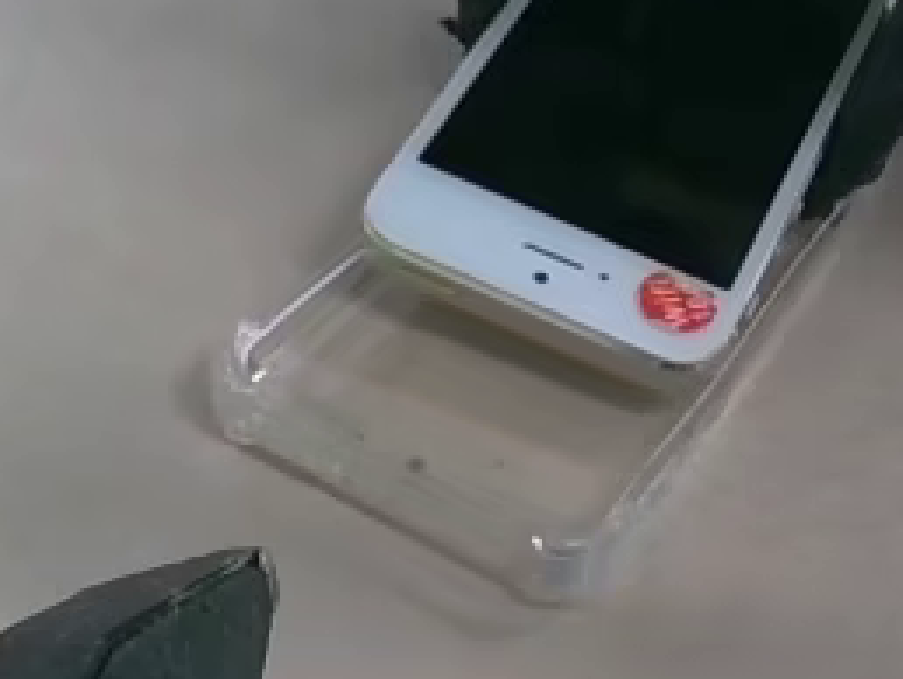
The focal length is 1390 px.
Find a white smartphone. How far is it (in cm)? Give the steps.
Location: (603, 176)
Edge pixels: (500, 13), (813, 169)
Span in the image = √((813 - 500)² + (169 - 13)²) = 350 px
Actual span ≈ 5.5 cm
Distance = focal length × actual span / span in the image = 1390 × 5.5 / 350 = 21.8 cm
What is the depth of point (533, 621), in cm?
16.4
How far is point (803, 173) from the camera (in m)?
0.205
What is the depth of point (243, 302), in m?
0.189
